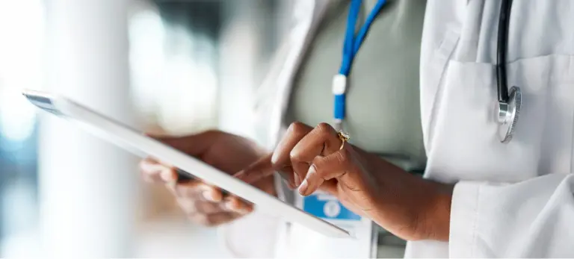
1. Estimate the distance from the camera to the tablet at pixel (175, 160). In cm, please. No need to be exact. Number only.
40
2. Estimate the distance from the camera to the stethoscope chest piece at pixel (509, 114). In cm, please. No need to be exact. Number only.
49
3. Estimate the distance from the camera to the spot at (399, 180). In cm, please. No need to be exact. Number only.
51
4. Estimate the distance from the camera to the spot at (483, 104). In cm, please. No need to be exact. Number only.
52
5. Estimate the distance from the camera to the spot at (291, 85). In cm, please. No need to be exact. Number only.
64
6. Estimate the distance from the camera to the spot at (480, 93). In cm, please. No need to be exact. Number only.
52
